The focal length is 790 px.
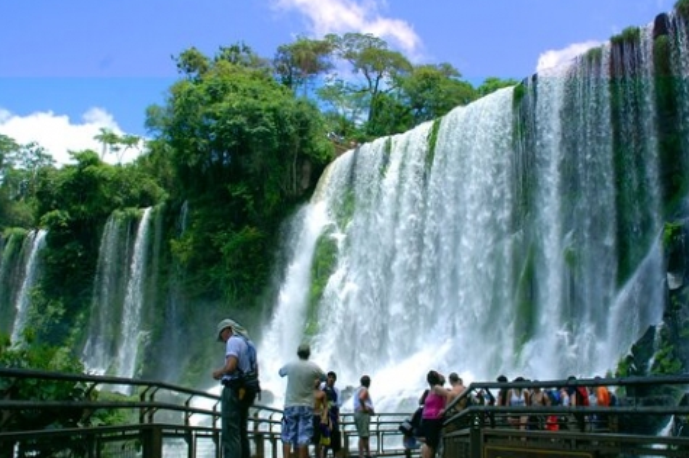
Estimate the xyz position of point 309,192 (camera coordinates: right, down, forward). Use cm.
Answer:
(-165, -175, 3745)

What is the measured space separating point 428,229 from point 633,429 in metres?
21.9

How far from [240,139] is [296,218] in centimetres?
488

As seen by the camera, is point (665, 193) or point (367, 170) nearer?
point (665, 193)

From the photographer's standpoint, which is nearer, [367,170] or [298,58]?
[367,170]

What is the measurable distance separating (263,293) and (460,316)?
1327cm

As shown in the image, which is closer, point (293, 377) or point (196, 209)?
point (293, 377)

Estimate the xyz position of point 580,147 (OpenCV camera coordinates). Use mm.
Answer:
(7291, -2525, 24214)

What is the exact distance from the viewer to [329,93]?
196ft

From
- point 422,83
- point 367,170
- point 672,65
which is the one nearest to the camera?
point 672,65

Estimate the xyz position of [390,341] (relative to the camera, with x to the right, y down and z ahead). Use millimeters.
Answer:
(1628, 3943, 27414)

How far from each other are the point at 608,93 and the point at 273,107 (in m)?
17.9

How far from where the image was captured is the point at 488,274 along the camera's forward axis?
83.4 feet

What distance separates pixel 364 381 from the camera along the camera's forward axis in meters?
13.7

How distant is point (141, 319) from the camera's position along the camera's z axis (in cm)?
4280

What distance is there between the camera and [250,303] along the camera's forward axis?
36908 millimetres

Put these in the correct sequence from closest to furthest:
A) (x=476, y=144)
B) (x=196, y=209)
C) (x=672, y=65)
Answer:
(x=672, y=65)
(x=476, y=144)
(x=196, y=209)

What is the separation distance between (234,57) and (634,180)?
152ft

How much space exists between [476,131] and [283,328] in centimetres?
1235

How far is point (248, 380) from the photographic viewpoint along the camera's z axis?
781 cm

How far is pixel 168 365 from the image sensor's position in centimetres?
4039

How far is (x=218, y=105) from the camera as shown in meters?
38.0

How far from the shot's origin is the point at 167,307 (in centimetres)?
4136
